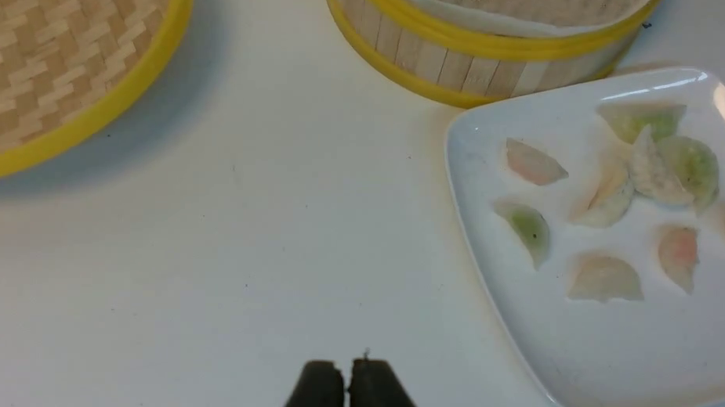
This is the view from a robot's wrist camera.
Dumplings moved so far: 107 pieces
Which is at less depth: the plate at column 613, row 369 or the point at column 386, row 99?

The plate at column 613, row 369 is nearer.

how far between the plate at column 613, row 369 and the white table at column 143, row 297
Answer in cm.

approx 30.1 cm

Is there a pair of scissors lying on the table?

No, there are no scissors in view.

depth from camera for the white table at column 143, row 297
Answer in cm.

Looks like 44.5 cm.

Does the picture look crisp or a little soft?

It looks a little soft, with fine details slightly blurred.

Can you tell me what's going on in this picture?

A dark gripper points at a white surface holding a white plate of small dumplings in pale, green and pinkish tones, with parts of a bamboo steamer and its woven lid near the top.

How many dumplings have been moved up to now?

So far, 107 pieces have been moved.

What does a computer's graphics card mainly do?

It mainly renders the images shown on the screen.

